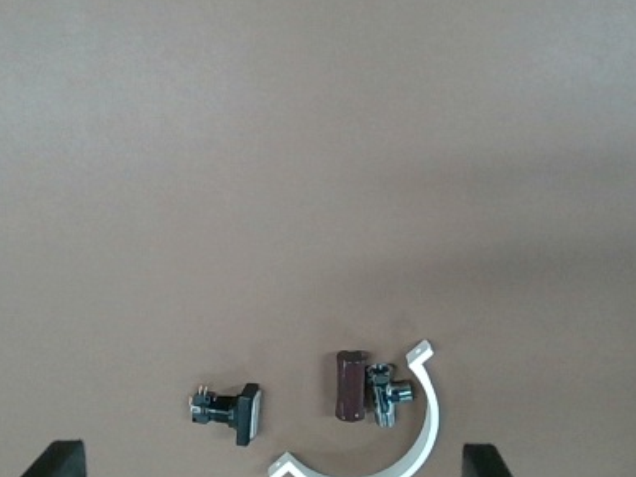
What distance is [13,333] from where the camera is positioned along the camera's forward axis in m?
0.59

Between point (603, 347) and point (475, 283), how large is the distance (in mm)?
146

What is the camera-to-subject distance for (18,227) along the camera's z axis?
57.6cm

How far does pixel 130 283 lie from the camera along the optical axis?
590 millimetres

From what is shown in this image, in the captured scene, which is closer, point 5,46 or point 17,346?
point 5,46

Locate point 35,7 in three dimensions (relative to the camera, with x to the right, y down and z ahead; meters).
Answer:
(-0.243, -0.198, 0.543)

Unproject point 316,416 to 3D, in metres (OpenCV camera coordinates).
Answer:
(-0.002, 0.174, 0.621)

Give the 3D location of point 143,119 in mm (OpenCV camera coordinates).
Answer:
(-155, -106, 564)

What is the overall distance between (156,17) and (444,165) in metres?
0.29

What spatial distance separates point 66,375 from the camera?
1.979 feet

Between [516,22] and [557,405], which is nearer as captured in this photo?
[516,22]

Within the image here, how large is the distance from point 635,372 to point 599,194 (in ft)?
0.60

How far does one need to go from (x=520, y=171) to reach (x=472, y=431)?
0.26 metres

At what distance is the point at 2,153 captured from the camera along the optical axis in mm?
564

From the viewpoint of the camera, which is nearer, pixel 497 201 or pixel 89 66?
pixel 89 66

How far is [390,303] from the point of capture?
23.77 inches

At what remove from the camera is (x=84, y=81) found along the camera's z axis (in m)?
0.56

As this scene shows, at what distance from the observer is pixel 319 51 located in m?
0.56

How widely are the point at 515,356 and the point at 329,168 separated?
0.841 ft

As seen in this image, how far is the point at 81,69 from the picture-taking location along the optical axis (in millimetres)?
554

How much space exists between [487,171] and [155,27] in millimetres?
322
